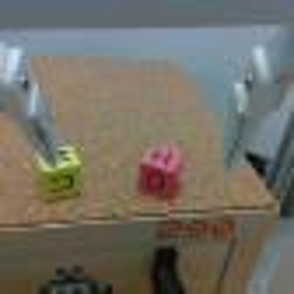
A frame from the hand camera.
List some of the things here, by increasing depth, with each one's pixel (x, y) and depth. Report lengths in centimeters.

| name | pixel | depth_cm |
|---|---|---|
| yellow letter cube | [61, 180] | 33.2 |
| red letter cube | [159, 169] | 34.2 |

